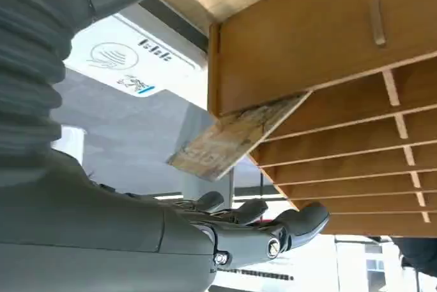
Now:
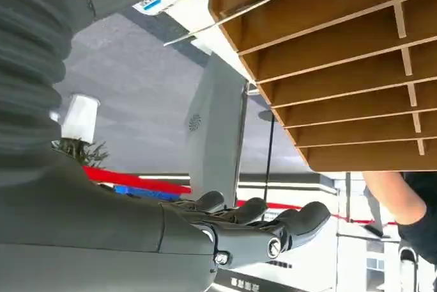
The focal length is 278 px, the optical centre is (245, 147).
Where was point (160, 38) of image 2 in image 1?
hidden
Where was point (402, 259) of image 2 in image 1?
[403, 266]
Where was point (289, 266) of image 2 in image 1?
[290, 278]
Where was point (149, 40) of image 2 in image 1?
hidden
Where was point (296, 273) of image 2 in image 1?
[298, 285]
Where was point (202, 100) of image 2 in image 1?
[192, 126]
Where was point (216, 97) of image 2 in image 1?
[206, 122]
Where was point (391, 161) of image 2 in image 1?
[396, 226]
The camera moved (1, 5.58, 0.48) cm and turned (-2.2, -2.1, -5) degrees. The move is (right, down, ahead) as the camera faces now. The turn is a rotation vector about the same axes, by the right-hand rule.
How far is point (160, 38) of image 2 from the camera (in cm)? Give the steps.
Same point in image 1: hidden, so can't triangulate
Estimated depth ≈ 169.4 cm
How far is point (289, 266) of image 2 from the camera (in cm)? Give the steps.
Same point in image 1: (290, 278)
Lens distortion: small
With the camera's turn undone = (290, 278) rotated by (2.2, 2.1, 5) degrees = (289, 270)
Disparity in y = 270 - 266 = 4 px, too small to triangulate
Estimated depth ≈ 388.4 cm
